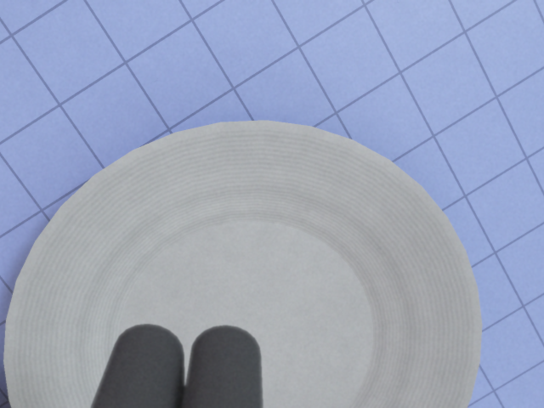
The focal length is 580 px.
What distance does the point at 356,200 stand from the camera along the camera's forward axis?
0.717 ft

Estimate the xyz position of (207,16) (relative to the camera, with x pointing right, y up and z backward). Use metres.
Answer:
(-0.023, 0.067, -0.208)

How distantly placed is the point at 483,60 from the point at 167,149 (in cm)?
12.5

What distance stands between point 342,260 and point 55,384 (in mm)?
120

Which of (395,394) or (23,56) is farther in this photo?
(395,394)

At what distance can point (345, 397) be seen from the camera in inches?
9.67

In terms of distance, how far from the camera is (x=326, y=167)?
21.2 cm

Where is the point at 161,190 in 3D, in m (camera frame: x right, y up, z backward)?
(-0.040, 0.005, -0.207)

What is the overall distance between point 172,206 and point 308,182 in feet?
0.167

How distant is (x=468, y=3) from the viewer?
22.1 centimetres

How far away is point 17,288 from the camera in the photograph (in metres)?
0.202

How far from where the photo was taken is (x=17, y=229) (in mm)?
214

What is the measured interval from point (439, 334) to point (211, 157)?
0.377 ft

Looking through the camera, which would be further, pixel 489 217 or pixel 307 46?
pixel 489 217

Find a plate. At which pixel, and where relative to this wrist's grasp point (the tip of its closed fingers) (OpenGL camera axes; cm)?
[256, 262], offset (1.0, 0.9, -11.8)

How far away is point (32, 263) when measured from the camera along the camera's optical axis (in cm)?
20.1

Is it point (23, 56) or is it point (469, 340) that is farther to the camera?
point (469, 340)

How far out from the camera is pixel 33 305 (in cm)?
20.6
